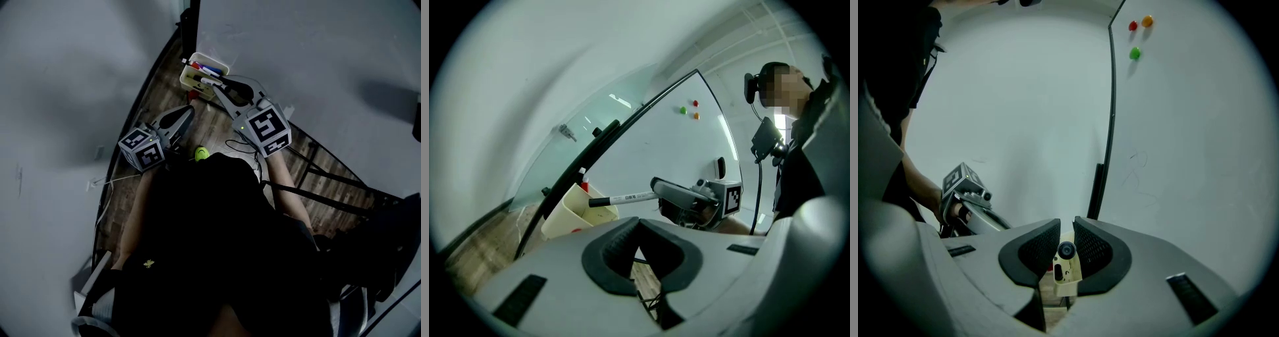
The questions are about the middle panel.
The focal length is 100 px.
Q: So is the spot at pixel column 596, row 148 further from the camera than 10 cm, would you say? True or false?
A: true
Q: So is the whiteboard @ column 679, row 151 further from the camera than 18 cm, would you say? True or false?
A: true
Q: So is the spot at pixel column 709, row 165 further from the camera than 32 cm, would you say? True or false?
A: true
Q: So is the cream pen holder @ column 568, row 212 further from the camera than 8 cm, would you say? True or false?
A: true
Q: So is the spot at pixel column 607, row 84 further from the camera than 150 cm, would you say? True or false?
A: false
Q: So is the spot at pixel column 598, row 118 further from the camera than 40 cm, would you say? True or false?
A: true
